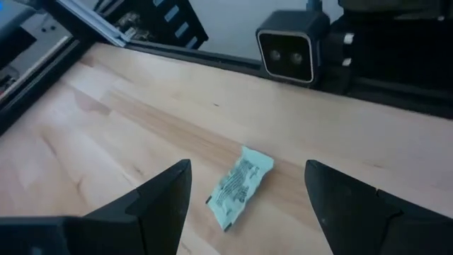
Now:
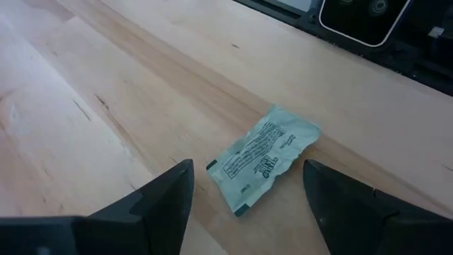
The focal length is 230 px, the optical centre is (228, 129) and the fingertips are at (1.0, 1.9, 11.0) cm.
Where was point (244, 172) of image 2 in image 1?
[227, 200]
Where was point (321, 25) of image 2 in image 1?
[270, 74]
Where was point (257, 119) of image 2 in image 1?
[235, 159]
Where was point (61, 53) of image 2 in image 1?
[109, 140]
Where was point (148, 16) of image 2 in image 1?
[158, 97]
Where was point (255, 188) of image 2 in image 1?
[235, 211]
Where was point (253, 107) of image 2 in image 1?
[233, 150]
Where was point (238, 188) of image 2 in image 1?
[225, 213]
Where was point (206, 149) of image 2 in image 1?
[204, 189]
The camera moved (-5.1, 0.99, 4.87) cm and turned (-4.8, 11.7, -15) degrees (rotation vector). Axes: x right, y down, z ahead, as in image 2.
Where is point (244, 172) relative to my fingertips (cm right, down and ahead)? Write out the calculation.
In image 1: (227, 200)
Lens distortion: small
Without the rotation = (227, 200) rotated by (4.8, -11.7, 15) degrees = (164, 172)
Disparity in x = 164 − 244 = -80 px
Pixels from centre = 164 − 228 = -64 px
Depth = (focal length × move right − pixels from centre × move ahead) ÷ disparity = (230 × (-5.1) − (-64) × 4.87) ÷ (-80) = (-1173 − (-311.68)) ÷ (-80) = -861.32 ÷ (-80) = 10.8 cm
Right of the camera = (x − centre x) × depth ÷ focal length = (244 − 228) × 10.8 ÷ 230 = 0.8 cm
Down from the camera = (y − centre y) × depth ÷ focal length = (172 − 129) × 10.8 ÷ 230 = 2.0 cm
Offset = (right, down, depth) − fingertips = (0.8, 2.0, 10.8) − (1.0, 1.9, 11.0) = (-0.2, 0.1, -0.2) cm
Is that point where the fingertips would close? yes
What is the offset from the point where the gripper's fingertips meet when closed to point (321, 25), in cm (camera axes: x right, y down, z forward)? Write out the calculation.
In image 1: (270, 74)
Lens distortion: small
Without the rotation = (270, 74) rotated by (4.8, -11.7, 15) degrees = (239, 62)
Disparity in x = 239 − 321 = -82 px
Pixels from centre = 239 − 228 = 11 px
Depth = (focal length × move right − pixels from centre × move ahead) ÷ disparity = (230 × (-5.1) − 11 × 4.87) ÷ (-82) = (-1173 − 53.57) ÷ (-82) = -1226.57 ÷ (-82) = 15.0 cm
Right of the camera = (x − centre x) × depth ÷ focal length = (321 − 228) × 15.0 ÷ 230 = 6.1 cm
Down from the camera = (y − centre y) × depth ÷ focal length = (25 − 129) × 15.0 ÷ 230 = -6.8 cm
Offset = (right, down, depth) − fingertips = (6.1, -6.8, 15.0) − (1.0, 1.9, 11.0) = (5.1, -8.7, 4.0) cm
Is that point where the fingertips would close? no
